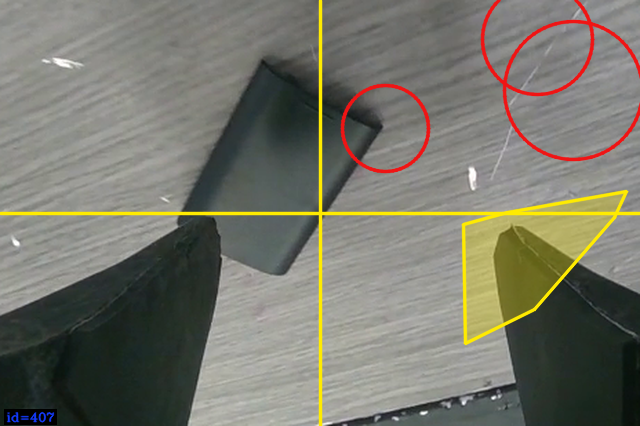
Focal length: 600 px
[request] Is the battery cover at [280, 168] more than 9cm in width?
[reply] no
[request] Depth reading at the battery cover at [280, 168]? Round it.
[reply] 18cm
